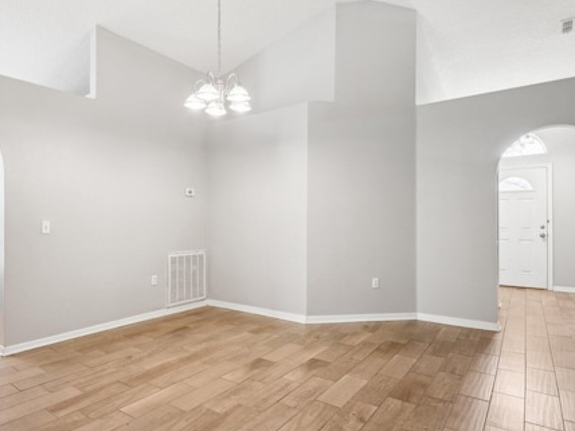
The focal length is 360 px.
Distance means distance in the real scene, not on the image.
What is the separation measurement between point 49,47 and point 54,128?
1.07 metres

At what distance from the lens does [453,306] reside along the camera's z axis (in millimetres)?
4438

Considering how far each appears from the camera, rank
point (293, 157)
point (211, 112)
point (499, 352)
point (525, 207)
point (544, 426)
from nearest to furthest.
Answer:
point (544, 426) < point (211, 112) < point (499, 352) < point (293, 157) < point (525, 207)

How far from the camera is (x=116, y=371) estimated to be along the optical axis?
2.84m

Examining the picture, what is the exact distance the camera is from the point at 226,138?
513 centimetres

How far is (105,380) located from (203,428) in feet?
3.59

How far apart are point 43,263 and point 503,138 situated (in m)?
5.05

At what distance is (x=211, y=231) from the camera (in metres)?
5.23

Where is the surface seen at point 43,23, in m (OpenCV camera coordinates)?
(-2.52, -1.98, 3.49)

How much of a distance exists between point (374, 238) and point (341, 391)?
89.9 inches

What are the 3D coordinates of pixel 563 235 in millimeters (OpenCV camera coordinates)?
(4699, 356, 6672)

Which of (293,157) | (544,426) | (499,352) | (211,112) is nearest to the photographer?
(544,426)

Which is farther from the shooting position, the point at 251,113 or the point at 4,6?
the point at 251,113

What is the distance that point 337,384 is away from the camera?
2756mm

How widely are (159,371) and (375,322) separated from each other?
2633mm

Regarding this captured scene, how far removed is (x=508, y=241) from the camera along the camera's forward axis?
7.12 metres

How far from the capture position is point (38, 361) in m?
2.96

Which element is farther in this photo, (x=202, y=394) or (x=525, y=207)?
(x=525, y=207)

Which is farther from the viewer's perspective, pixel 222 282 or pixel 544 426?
pixel 222 282

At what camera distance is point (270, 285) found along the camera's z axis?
4.71 metres

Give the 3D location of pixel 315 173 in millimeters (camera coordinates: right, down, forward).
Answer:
(313, -510, 4487)

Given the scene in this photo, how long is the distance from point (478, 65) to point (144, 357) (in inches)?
215

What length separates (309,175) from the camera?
446cm
